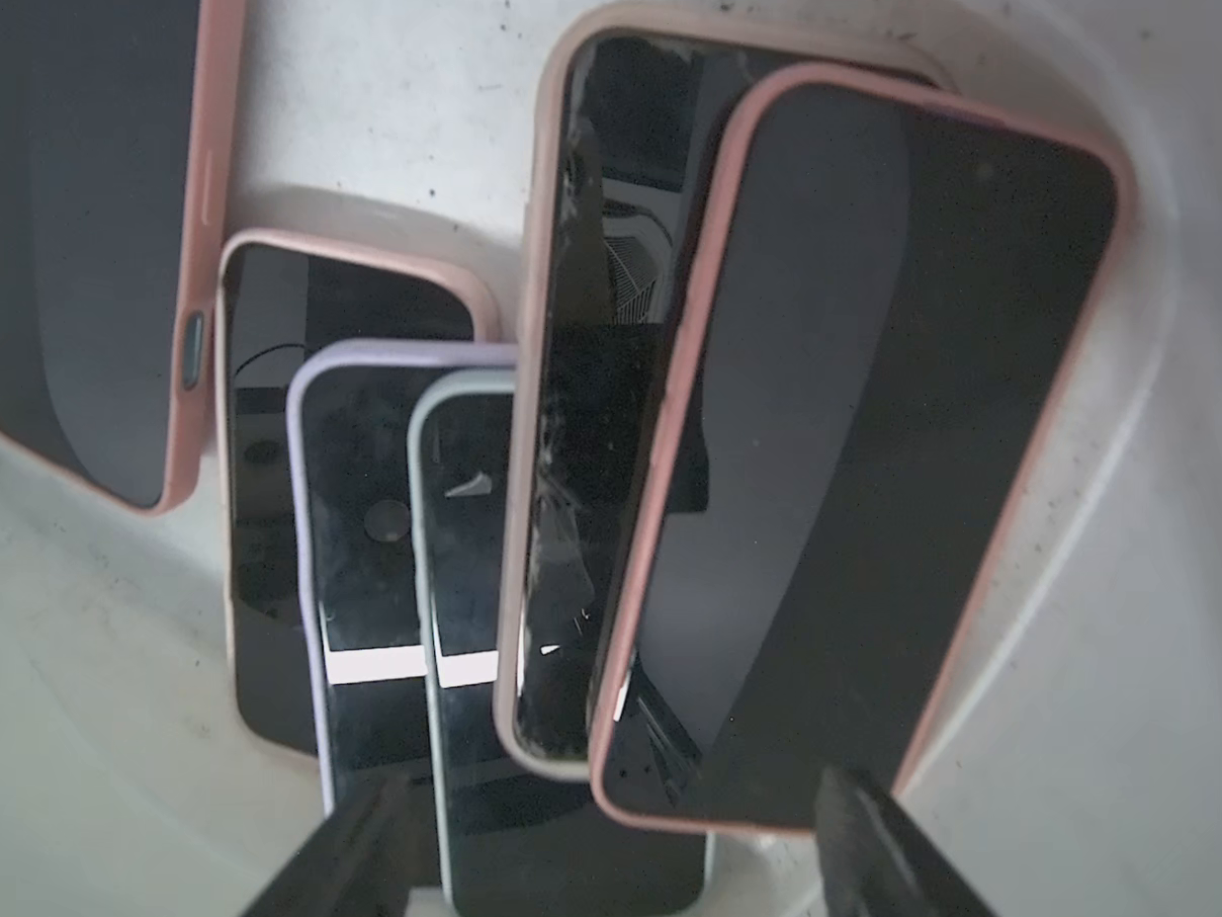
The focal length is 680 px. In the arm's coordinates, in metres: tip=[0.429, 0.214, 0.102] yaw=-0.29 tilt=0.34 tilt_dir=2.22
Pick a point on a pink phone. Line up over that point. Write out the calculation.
Pink phone: at (311, 292)
Where the gripper would land: (688, 591)
Error right in the image ≈ -0.104 m
Error up in the image ≈ 0.049 m
Image right, in the arm's axes = (cos(yaw), sin(yaw)) = (cos(-0.29), sin(-0.29)) = (0.958, -0.286)
Image up, in the arm's axes = (-sin(yaw), cos(yaw)) = (0.286, 0.958)
Move = error right × image right + error up × image up = -0.104 × (0.958, -0.286) + 0.049 × (0.286, 0.958) = (-0.086, 0.077) m
Target = tip + move = (0.429, 0.214) + (-0.086, 0.077) = (0.343, 0.291) m
Length of the move = √((-0.086)² + 0.077²) = 0.115 m
Already lined up (within 0.02 m)? 0.115 ≥ 0.02, so no
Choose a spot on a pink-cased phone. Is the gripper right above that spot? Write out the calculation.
Pink-cased phone: at (722, 198)
Where the gripper would land: (688, 591)
Error right in the image ≈ 0.004 m
Error up in the image ≈ 0.072 m
Image right, in the arm's axes = (cos(yaw), sin(yaw)) = (cos(-0.29), sin(-0.29)) = (0.958, -0.286)
Image up, in the arm's axes = (-sin(yaw), cos(yaw)) = (0.286, 0.958)
Move = error right × image right + error up × image up = 0.004 × (0.958, -0.286) + 0.072 × (0.286, 0.958) = (0.024, 0.068) m
Target = tip + move = (0.429, 0.214) + (0.024, 0.068) = (0.453, 0.282) m
Length of the move = √(0.024² + 0.068²) = 0.072 m
Lined up (within 0.02 m)? 0.072 ≥ 0.02, so no
